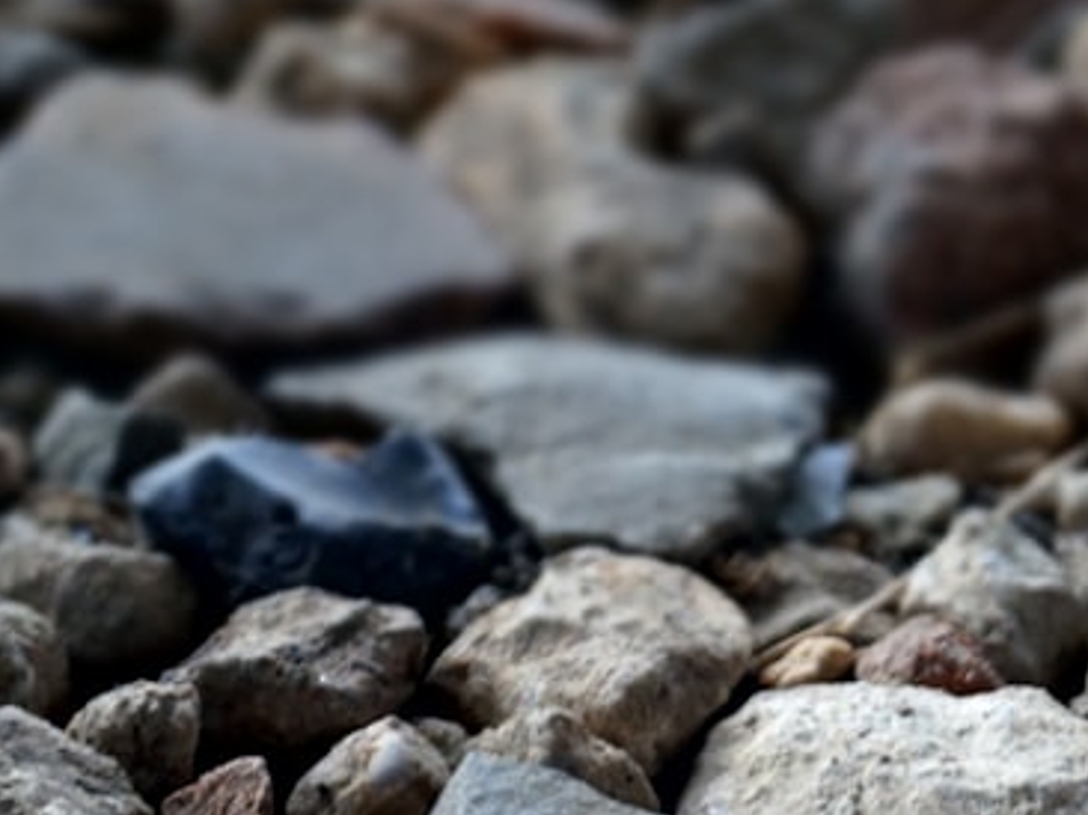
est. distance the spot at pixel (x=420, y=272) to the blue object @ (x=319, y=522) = 6.0 cm.
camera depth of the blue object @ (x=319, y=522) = 39.9 cm.
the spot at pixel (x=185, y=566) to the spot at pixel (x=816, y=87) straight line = 10.8 cm.
